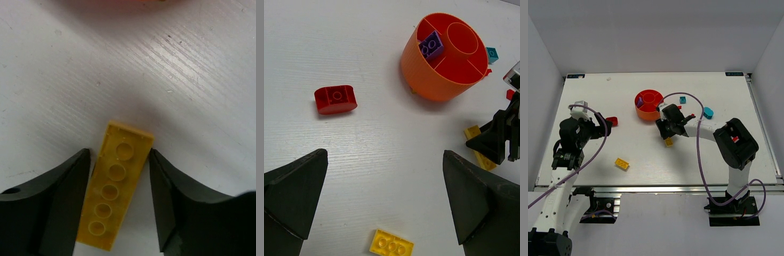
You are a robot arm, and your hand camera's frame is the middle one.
the red brick at pixel (x=335, y=100) depth from viewpoint: 32.4 centimeters
farther-by the spot at (x=441, y=161) vs the yellow brick at pixel (x=391, y=246): 9.4 centimeters
the spot at (x=510, y=226) distance to camera: 6.3 centimeters
the spot at (x=281, y=205) camera distance: 8.9 centimeters
further back: the spot at (x=383, y=52) or the spot at (x=327, y=231): the spot at (x=383, y=52)
the spot at (x=308, y=113) depth from viewpoint: 34.2 centimeters
the spot at (x=333, y=24) camera distance: 41.0 centimeters
